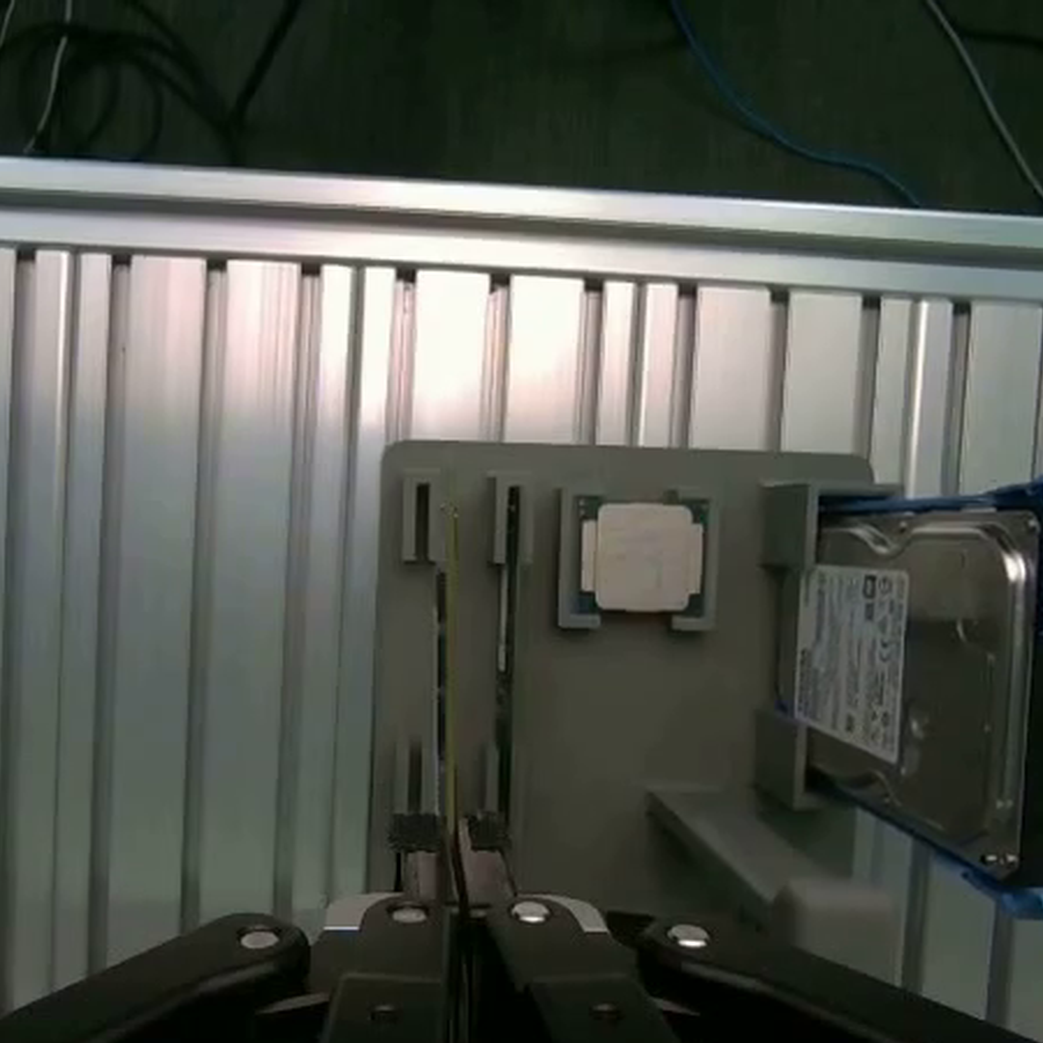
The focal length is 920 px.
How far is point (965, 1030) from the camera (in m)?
0.082
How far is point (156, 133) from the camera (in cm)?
122.2
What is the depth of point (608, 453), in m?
0.381
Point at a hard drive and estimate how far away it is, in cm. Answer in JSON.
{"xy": [951, 731], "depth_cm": 26.3}
